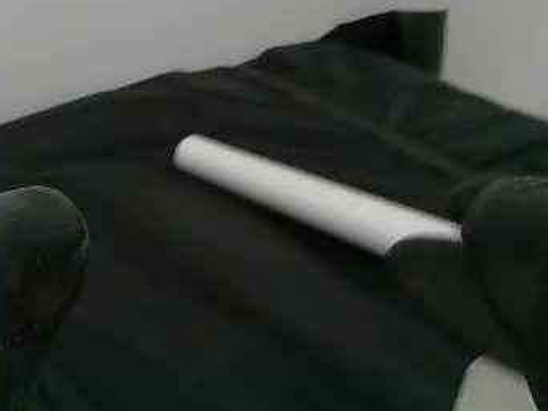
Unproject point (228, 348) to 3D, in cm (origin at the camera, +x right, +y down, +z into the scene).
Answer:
(-2.5, 7.5, 35.4)

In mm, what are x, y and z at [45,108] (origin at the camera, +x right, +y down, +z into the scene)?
(-187, -79, 523)

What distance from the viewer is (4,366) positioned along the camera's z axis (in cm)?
7.0

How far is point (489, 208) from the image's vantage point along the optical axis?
98mm

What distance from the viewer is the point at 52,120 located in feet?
1.68

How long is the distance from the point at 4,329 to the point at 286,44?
661mm

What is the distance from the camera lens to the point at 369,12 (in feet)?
2.53

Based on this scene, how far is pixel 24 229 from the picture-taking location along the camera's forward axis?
0.258 ft

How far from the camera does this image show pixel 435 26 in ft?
2.63

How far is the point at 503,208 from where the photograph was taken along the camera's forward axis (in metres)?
0.10

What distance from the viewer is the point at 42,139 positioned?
1.618 feet

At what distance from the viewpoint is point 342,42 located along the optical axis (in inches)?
29.79

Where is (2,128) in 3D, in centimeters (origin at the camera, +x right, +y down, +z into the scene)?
(-20.9, -6.0, 49.1)
